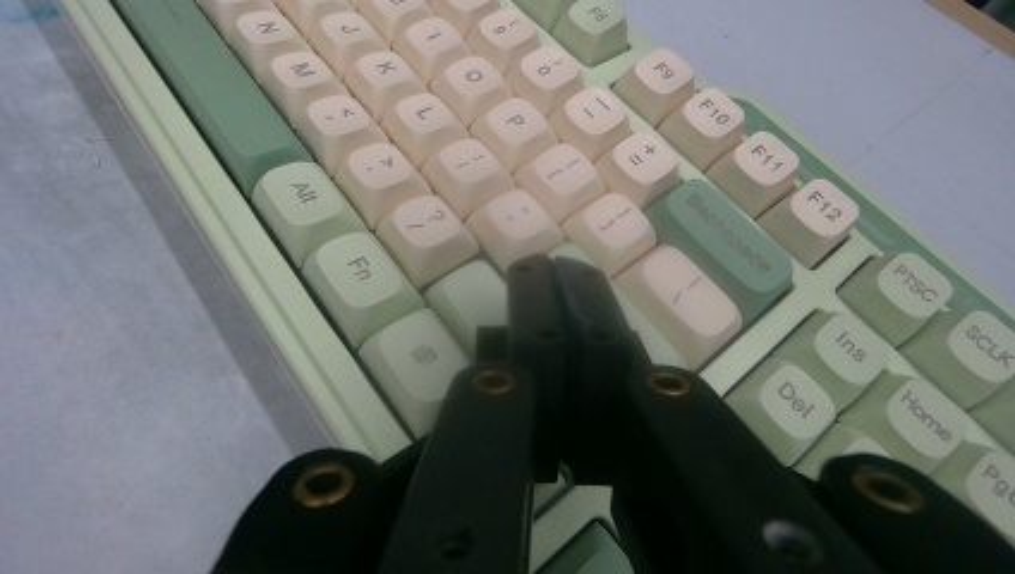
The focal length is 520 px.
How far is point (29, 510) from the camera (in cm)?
10.1
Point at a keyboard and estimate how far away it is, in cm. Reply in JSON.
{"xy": [400, 142], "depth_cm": 13.1}
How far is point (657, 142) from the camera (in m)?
0.14
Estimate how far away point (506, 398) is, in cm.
6.7
